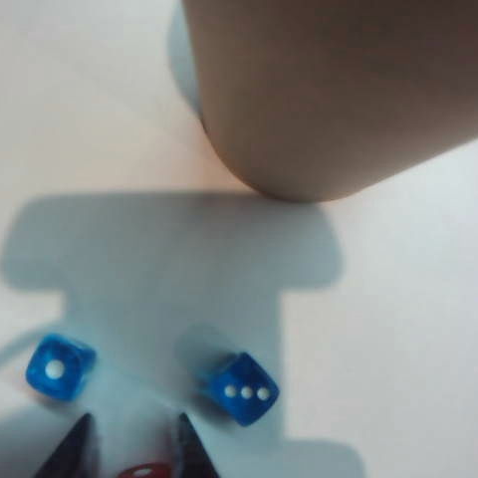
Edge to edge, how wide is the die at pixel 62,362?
13 millimetres
